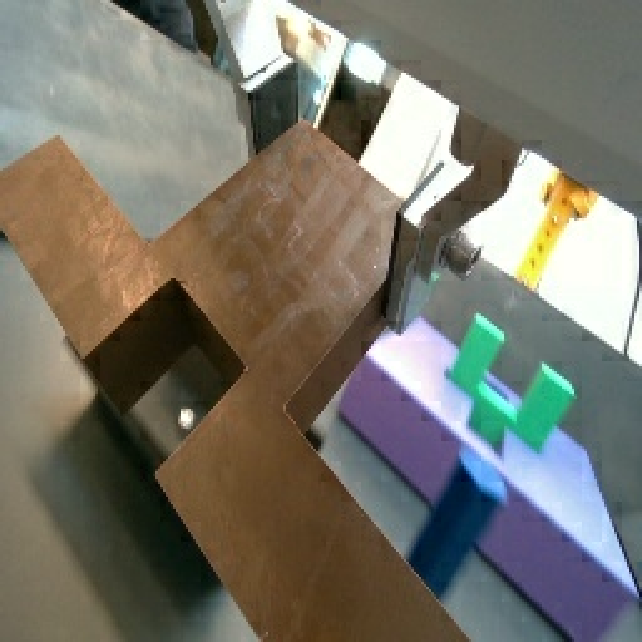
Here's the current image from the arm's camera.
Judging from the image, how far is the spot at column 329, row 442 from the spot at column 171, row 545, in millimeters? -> 157 mm.
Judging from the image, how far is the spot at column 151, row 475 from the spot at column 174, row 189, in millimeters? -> 307 mm.
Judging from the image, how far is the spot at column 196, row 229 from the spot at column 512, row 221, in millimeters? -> 696 mm.
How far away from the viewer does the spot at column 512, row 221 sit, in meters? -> 0.693 m.
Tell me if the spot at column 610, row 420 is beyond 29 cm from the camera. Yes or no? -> Yes.
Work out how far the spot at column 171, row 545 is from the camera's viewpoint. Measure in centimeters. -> 19.0 cm.
